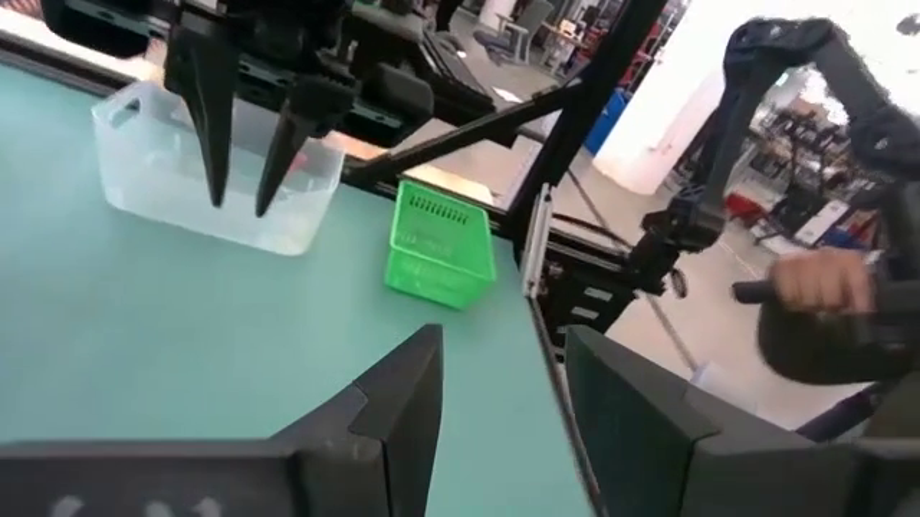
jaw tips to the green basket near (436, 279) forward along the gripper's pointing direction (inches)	13.4
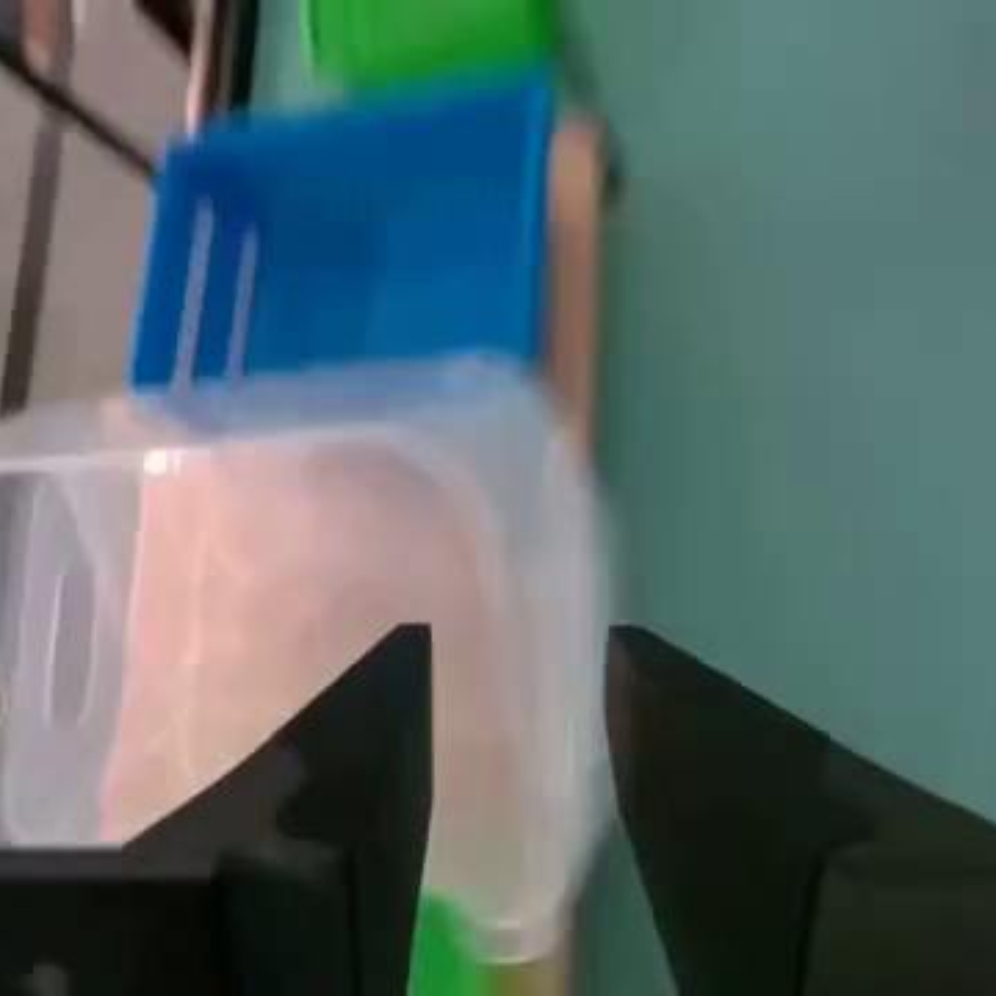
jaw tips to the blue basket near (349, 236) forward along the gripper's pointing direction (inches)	11.5
